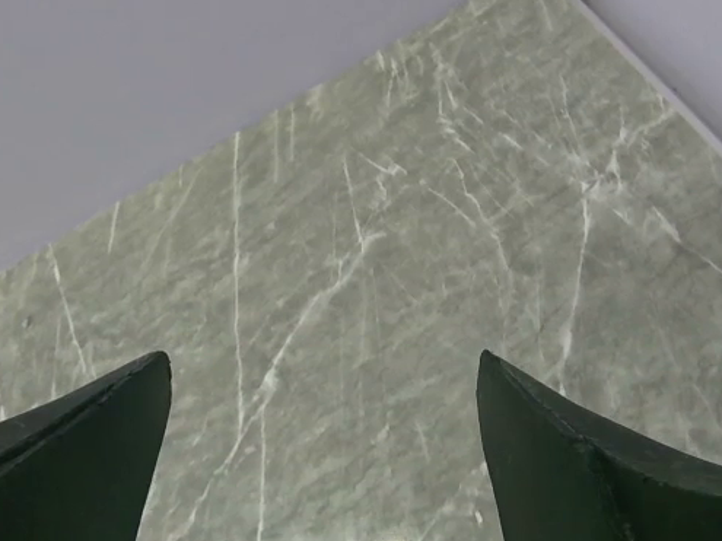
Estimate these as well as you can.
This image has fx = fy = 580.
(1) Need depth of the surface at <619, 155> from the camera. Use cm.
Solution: approx. 43.9 centimetres
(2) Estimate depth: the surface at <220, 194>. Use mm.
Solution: approx. 559 millimetres
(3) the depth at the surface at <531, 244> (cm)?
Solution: approx. 43.0 centimetres
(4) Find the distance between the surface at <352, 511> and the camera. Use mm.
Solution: approx. 384 millimetres
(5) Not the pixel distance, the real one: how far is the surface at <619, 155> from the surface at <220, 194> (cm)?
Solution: approx. 35.2 centimetres
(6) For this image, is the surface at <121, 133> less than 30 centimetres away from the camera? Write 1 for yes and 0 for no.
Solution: 0
